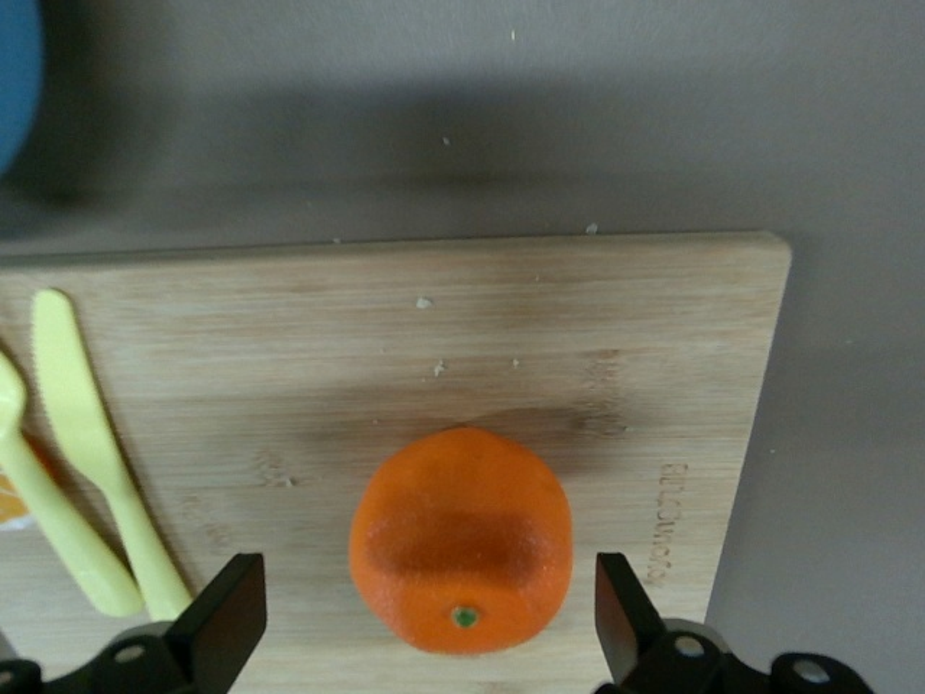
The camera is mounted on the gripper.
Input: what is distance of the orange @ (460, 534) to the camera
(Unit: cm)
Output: about 15.8 cm
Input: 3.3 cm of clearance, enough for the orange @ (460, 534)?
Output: no
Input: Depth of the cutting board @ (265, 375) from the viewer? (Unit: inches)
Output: about 7.6 in
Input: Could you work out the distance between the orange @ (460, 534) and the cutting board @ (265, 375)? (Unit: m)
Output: about 0.087 m
